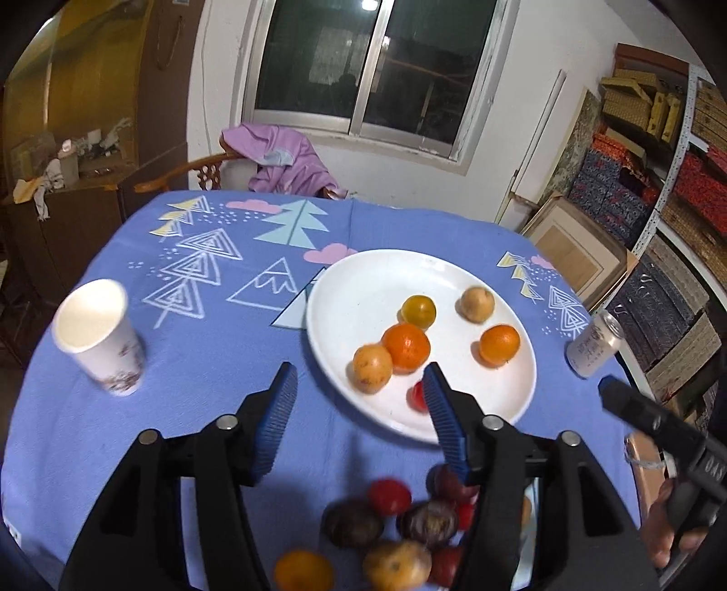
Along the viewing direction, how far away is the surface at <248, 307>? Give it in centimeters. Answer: About 28.5 centimeters from the camera.
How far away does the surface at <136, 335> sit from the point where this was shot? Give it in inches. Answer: Estimated at 8.6 inches.
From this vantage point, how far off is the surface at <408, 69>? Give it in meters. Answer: Depth: 0.980 meters.
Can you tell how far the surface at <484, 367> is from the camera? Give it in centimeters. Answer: Somewhere near 28.3 centimeters.
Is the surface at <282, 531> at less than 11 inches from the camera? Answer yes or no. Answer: yes
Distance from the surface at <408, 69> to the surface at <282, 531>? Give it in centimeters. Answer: Estimated: 153.5 centimeters.
